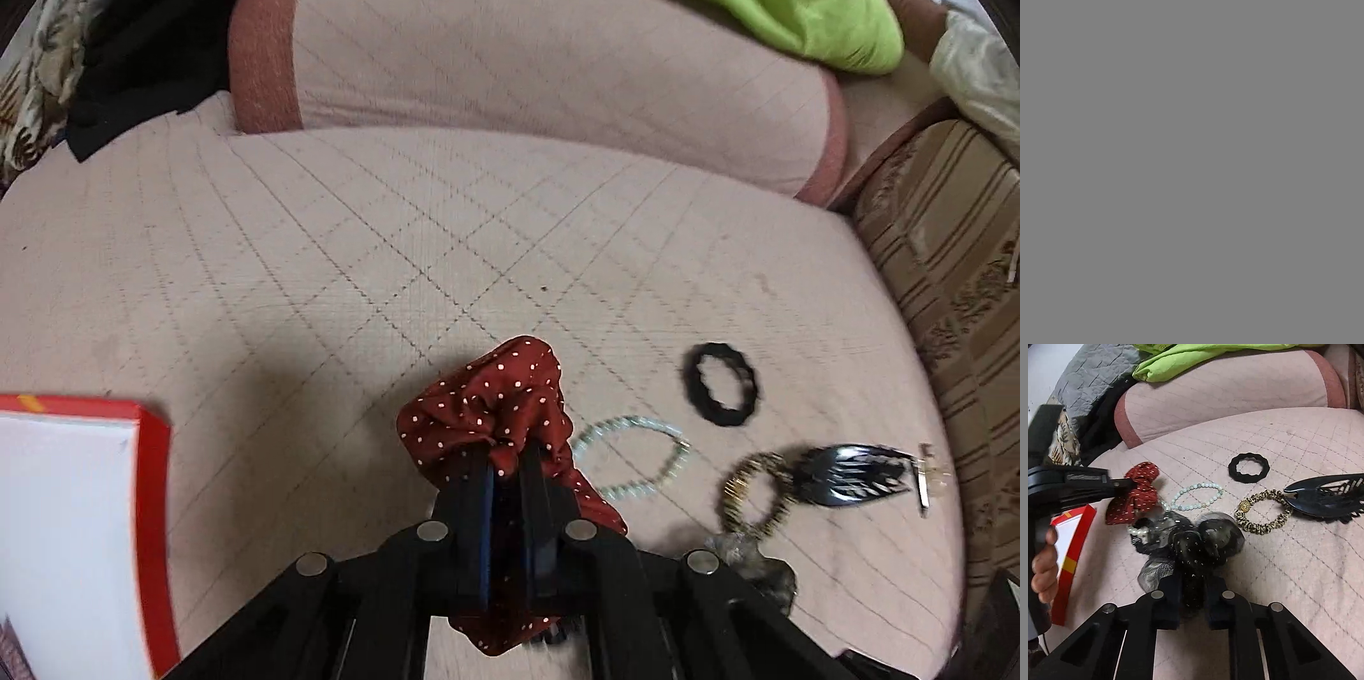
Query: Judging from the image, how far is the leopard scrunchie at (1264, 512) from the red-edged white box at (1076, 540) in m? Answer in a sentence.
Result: The red-edged white box at (1076, 540) lies at a distance from the leopard scrunchie at (1264, 512) of about 0.321 m.
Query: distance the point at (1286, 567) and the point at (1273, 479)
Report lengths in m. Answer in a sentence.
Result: Taking depth into account, the point at (1286, 567) and the point at (1273, 479) are 0.113 m apart.
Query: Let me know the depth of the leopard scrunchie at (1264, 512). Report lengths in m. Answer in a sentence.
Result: From the viewpoint of this photo, the leopard scrunchie at (1264, 512) is 0.164 m away.
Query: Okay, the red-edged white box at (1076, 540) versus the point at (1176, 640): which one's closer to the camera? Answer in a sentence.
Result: Of the red-edged white box at (1076, 540) and the point at (1176, 640), the lower depth value goes to the point at (1176, 640).
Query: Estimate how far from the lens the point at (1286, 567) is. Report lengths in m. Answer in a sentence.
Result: The distance from the camera to the point at (1286, 567) is 0.122 m.
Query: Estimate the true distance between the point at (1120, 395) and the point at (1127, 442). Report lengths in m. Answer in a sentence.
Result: The distance of the point at (1120, 395) from the point at (1127, 442) is about 0.210 m.
